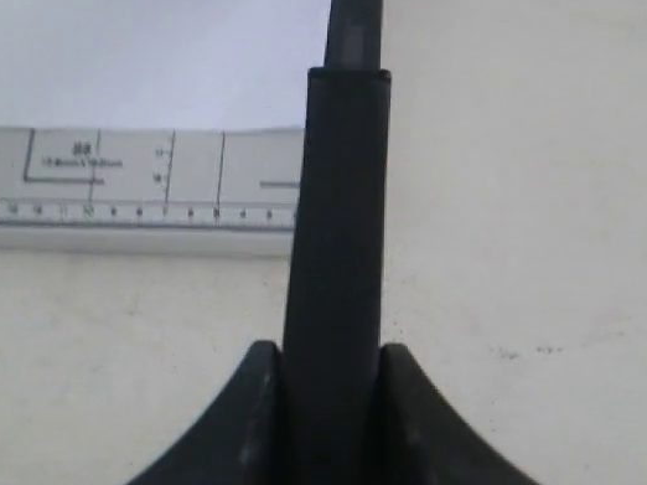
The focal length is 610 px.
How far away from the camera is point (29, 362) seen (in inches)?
10.41

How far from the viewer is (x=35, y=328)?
0.267 metres

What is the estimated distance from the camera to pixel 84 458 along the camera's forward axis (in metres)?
0.253

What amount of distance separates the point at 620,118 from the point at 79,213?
22.5cm

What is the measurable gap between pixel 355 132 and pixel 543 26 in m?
0.201

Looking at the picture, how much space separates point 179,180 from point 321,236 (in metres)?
0.142

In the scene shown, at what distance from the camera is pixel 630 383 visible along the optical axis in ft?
0.777

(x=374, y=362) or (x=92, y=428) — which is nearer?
(x=374, y=362)

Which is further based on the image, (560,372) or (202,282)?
(202,282)

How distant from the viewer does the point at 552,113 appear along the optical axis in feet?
0.863

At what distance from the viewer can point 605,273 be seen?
0.246 metres

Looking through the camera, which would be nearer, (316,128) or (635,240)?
(316,128)

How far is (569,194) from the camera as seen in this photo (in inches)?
10.04

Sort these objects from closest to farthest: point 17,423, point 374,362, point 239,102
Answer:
point 374,362 → point 239,102 → point 17,423

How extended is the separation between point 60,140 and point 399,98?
0.471ft

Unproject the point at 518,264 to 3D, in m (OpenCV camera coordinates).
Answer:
(0.080, 0.009, 0.251)

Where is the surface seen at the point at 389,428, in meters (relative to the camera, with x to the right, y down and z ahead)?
(0.009, 0.026, 0.087)

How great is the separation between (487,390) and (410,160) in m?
0.100

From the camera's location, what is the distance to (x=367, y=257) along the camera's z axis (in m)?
0.105

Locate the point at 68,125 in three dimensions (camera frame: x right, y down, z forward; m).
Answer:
(-0.101, -0.046, 0.244)

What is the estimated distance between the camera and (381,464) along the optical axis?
7.7 centimetres

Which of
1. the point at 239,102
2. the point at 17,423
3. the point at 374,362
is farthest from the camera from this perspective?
the point at 17,423

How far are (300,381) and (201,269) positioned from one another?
0.175 meters
